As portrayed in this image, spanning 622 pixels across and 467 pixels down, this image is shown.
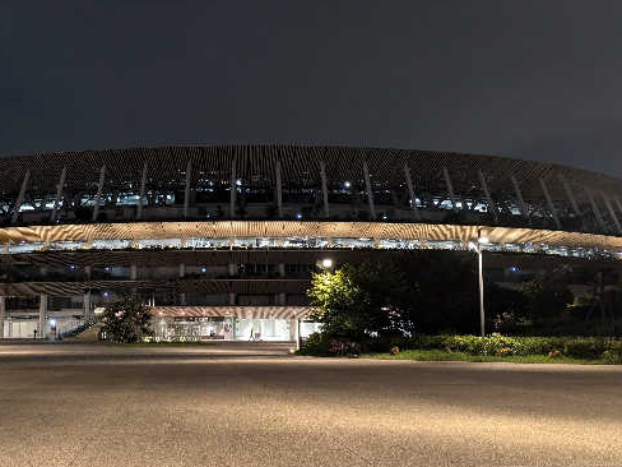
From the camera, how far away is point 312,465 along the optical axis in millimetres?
7742

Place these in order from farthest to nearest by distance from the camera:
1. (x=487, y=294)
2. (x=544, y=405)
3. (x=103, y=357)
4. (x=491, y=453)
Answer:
(x=487, y=294), (x=103, y=357), (x=544, y=405), (x=491, y=453)

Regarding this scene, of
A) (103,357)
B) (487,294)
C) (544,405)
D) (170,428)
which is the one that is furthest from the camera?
(487,294)

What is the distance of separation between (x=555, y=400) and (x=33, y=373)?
16598 millimetres

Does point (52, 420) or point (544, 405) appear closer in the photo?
point (52, 420)

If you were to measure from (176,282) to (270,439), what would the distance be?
231ft

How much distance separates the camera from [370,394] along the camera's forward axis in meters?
16.1

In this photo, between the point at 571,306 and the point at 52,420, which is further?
the point at 571,306

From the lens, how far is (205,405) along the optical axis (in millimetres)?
13727

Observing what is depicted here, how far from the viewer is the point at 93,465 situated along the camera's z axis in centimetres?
757

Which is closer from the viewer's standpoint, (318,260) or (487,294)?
(487,294)

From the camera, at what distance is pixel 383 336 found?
3994 centimetres

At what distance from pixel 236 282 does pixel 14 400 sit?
63.8 meters

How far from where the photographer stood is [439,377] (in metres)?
22.0

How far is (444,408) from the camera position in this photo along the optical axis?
13277 millimetres

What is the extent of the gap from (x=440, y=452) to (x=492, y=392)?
874 centimetres

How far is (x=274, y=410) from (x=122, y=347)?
42.4 metres

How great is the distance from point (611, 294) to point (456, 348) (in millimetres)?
39313

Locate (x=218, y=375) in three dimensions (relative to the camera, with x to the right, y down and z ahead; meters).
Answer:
(-2.86, 4.40, 22.47)

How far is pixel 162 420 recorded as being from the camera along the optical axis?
11.4 meters

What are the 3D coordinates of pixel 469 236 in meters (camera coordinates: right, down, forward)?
(17.13, 0.35, 81.37)

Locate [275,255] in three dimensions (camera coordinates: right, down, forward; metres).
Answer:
(-3.82, 2.41, 78.72)

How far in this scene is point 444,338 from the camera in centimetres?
3736
